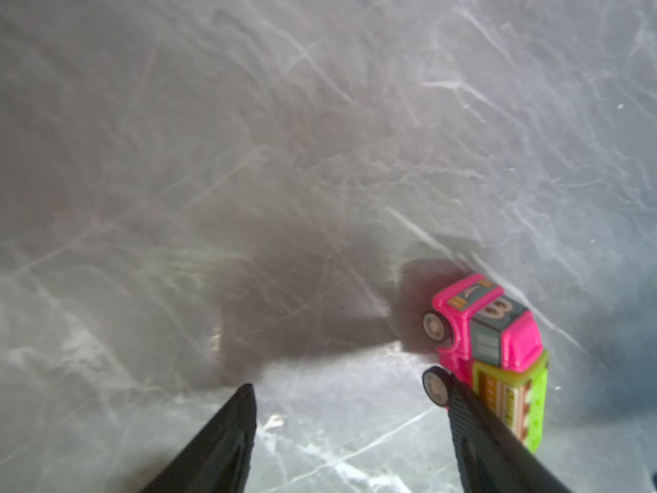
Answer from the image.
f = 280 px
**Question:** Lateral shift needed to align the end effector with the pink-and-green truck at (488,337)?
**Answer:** 0.042 m to the right

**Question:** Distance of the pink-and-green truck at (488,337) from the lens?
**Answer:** 0.085 m

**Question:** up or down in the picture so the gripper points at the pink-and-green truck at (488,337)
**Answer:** Up

